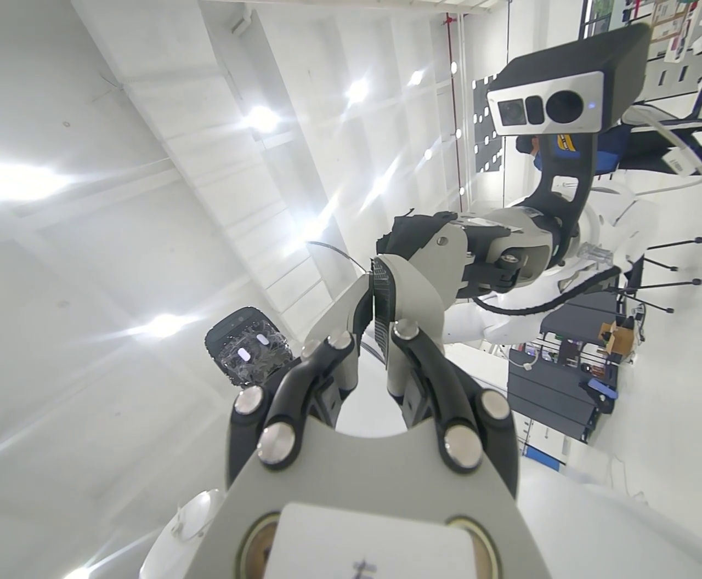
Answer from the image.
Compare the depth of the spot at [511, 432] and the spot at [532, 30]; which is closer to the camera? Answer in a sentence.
Of the two, the spot at [511, 432] and the spot at [532, 30], the one nearest the camera is the spot at [511, 432].

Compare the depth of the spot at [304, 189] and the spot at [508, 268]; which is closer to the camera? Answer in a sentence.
Of the two, the spot at [304, 189] and the spot at [508, 268], the one nearest the camera is the spot at [508, 268].

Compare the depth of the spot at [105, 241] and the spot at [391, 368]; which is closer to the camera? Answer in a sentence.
Of the two, the spot at [105, 241] and the spot at [391, 368], the one nearest the camera is the spot at [391, 368].

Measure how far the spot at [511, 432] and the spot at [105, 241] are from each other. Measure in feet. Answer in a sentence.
The Euclidean distance from the spot at [511, 432] to the spot at [105, 241] measures 13.5 feet.

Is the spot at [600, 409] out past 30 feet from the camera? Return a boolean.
False

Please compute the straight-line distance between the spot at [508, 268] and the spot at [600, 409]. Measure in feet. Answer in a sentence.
Going straight from the spot at [508, 268] to the spot at [600, 409] covers 18.3 feet.

